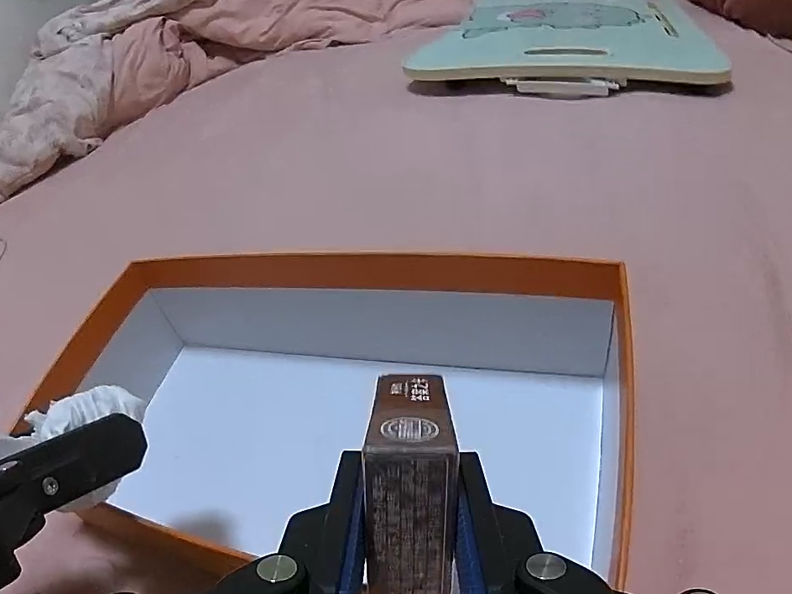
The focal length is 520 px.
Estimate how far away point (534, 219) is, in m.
0.316
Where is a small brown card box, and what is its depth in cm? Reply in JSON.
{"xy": [411, 490], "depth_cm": 10.4}
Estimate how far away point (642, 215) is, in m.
0.296
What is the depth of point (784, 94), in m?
0.412
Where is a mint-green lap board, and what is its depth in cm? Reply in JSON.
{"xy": [565, 44], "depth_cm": 51.3}
